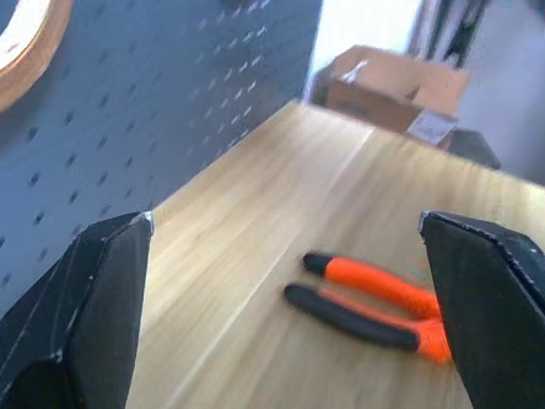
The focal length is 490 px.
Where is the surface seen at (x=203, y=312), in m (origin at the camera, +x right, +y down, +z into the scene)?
(-0.041, 0.064, 0.288)

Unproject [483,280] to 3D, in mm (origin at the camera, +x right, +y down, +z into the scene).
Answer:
(36, 13, 84)

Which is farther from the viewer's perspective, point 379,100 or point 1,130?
point 379,100

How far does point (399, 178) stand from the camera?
457 mm

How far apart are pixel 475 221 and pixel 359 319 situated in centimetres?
19.7

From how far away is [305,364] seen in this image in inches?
10.77

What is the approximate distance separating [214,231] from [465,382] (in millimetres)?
271

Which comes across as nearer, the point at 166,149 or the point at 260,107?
the point at 166,149

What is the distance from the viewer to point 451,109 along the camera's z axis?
1084mm

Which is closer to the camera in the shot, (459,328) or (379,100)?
(459,328)

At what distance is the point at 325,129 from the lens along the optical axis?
0.508 meters

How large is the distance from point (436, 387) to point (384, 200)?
180 millimetres

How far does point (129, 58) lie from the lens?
25.8 centimetres

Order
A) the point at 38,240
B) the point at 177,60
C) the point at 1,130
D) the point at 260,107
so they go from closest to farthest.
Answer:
1. the point at 1,130
2. the point at 38,240
3. the point at 177,60
4. the point at 260,107

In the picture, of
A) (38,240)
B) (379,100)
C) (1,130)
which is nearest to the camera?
(1,130)

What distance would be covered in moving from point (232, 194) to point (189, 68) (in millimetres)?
110

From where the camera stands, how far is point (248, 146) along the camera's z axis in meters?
0.452

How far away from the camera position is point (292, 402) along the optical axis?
0.253 meters

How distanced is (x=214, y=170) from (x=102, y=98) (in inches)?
6.59

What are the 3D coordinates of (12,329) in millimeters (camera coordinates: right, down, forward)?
(-35, 17, 65)

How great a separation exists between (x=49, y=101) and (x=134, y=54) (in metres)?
0.062

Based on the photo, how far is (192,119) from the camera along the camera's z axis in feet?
1.160

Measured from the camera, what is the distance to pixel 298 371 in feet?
0.881
